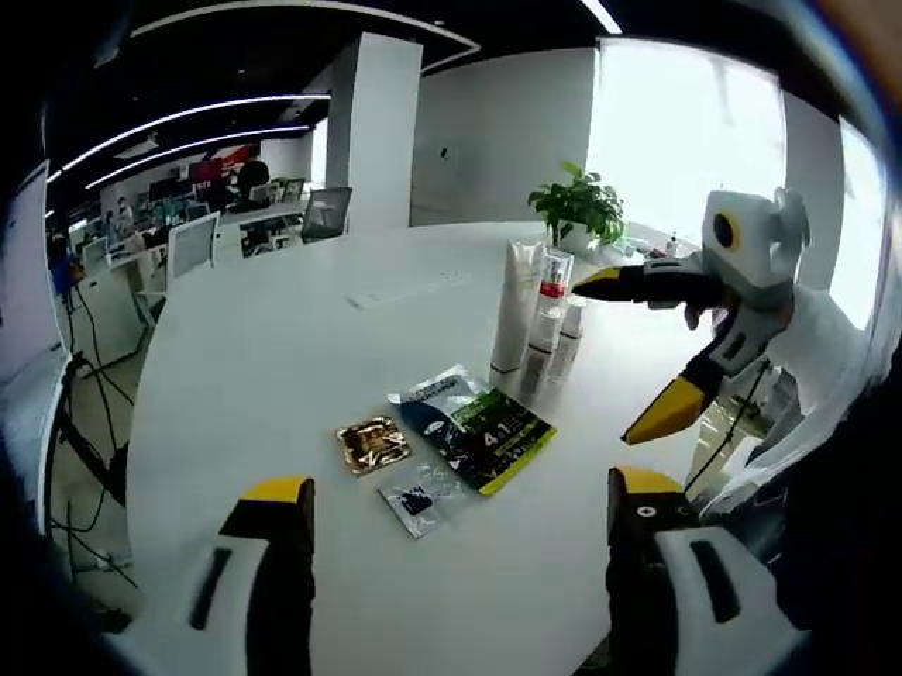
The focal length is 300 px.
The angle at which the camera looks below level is 32 deg.
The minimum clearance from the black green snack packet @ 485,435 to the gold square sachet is 0.6in.
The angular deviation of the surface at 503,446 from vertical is 89 deg.
